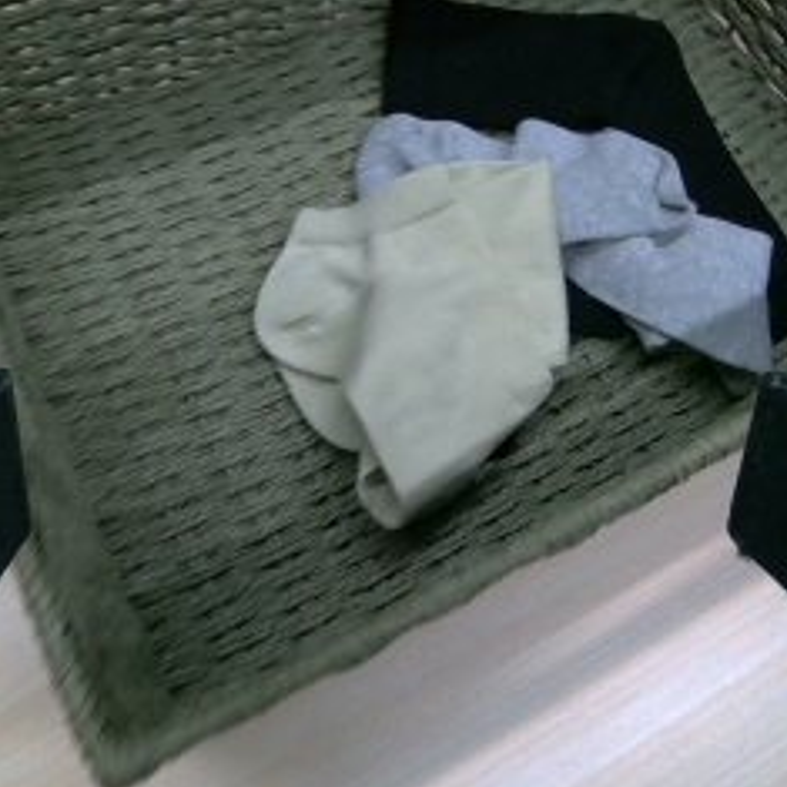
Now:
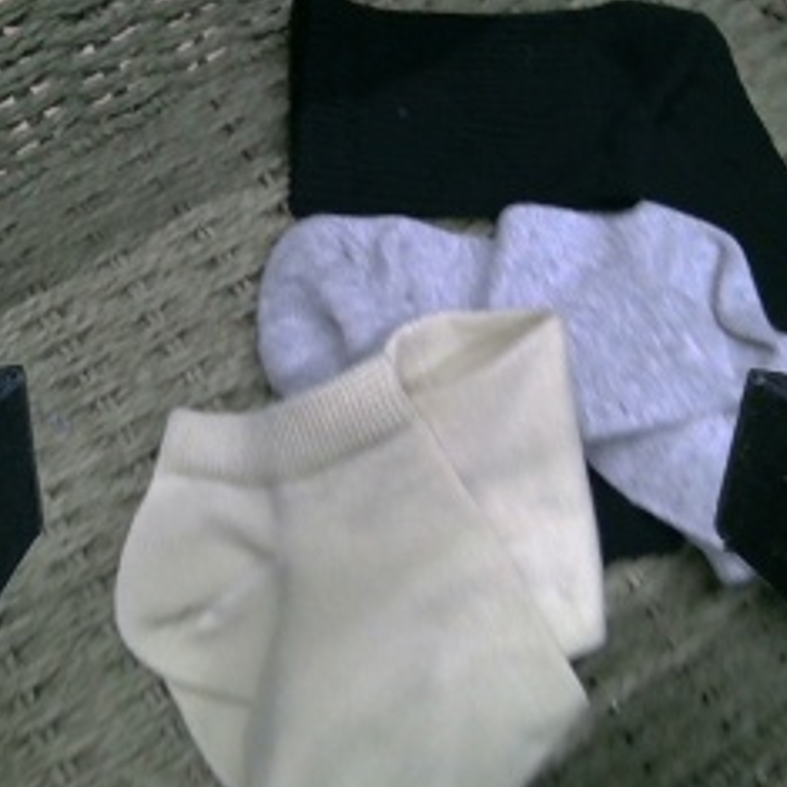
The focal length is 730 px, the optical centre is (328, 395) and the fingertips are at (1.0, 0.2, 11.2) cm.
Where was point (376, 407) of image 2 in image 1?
[436, 190]
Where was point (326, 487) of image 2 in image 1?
[400, 238]
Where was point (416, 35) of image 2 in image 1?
[472, 18]
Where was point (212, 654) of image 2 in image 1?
[315, 349]
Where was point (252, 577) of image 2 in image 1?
[346, 300]
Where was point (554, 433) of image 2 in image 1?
[541, 226]
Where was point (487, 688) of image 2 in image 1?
[489, 357]
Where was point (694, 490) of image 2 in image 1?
[631, 284]
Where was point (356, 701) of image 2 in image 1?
[411, 343]
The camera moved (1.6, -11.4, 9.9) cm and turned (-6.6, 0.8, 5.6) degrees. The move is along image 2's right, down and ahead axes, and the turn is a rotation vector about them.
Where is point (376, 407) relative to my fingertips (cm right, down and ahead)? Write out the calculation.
Same point in image 1: (436, 190)
Lens distortion: small
With the camera's turn undone = (436, 190) rotated by (6.6, -0.8, -5.6) degrees = (404, 87)
Parallax in y = 87 - 407 = -320 px
Pixels from centre = 87 - 395 = -308 px
Depth = (focal length * move down - pixels from centre * move ahead) / parallax = (730 * (-11.4) - (-308) * 9.9) / (-320) = (-8322 - (-3049.2)) / (-320) = -5272.8 / (-320) = 16.5 cm
Right of the camera = (x - centre x) * depth / focal length = (376 - 328) * 16.5 / 730 = 1.1 cm
Down from the camera = (y - centre y) * depth / focal length = (407 - 395) * 16.5 / 730 = 0.3 cm
From the fingertips = (right, down, depth) - fingertips = (1.1, 0.3, 16.5) - (1.0, 0.2, 11.2) = (0.1, 0.1, 5.3) cm
If I closed now, would that point be between the fingertips? no
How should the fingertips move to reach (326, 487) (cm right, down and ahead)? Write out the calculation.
Same point in image 1: (400, 238)
Lens distortion: small
With the camera's turn undone = (400, 238) rotated by (6.6, -0.8, -5.6) degrees = (372, 142)
Parallax in y = 142 - 487 = -345 px
Pixels from centre = 142 - 395 = -253 px
Depth = (focal length * move down - pixels from centre * move ahead) / parallax = (730 * (-11.4) - (-253) * 9.9) / (-345) = (-8322 - (-2504.7)) / (-345) = -5817.3 / (-345) = 16.9 cm
Right of the camera = (x - centre x) * depth / focal length = (326 - 328) * 16.9 / 730 = 0.0 cm
Down from the camera = (y - centre y) * depth / focal length = (487 - 395) * 16.9 / 730 = 2.1 cm
From the fingertips = (right, down, depth) - fingertips = (0.0, 2.1, 16.9) - (1.0, 0.2, 11.2) = (-1.0, 1.9, 5.7) cm
If I closed now, would that point be between the fingertips? no
